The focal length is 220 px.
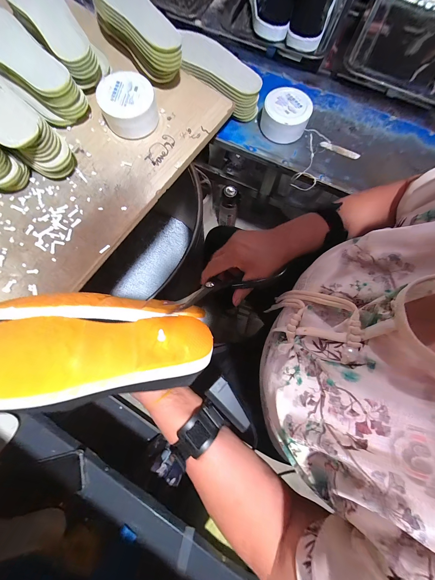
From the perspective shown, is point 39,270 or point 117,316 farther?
point 39,270

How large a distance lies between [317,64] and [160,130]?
0.407 meters

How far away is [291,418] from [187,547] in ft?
1.672

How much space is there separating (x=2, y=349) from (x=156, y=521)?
20.59 inches

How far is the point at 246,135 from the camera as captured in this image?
20.37 inches

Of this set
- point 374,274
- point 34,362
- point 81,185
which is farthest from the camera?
point 81,185

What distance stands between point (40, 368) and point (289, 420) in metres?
0.226

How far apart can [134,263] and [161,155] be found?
1.721ft

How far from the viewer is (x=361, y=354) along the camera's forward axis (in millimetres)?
179

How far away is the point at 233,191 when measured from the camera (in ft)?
2.868

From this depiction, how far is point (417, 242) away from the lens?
0.188 meters

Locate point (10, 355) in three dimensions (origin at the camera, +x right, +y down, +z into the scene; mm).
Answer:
(-184, 58, 192)

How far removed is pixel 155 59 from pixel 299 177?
1.213 feet

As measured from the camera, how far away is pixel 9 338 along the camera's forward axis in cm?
20.5

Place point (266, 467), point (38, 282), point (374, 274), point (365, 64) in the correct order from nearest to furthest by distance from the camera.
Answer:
point (374, 274)
point (266, 467)
point (38, 282)
point (365, 64)

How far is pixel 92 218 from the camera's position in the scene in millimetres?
402

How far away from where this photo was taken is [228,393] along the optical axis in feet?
0.884

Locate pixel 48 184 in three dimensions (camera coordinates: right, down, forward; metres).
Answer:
(-0.321, -0.200, 0.410)

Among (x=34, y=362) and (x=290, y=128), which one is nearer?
(x=34, y=362)

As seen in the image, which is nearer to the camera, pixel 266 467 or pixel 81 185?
pixel 266 467

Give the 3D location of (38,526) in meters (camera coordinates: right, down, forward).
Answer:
(-0.370, 0.488, 0.447)

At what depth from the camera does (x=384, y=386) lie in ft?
0.506

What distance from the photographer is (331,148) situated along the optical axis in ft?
1.673
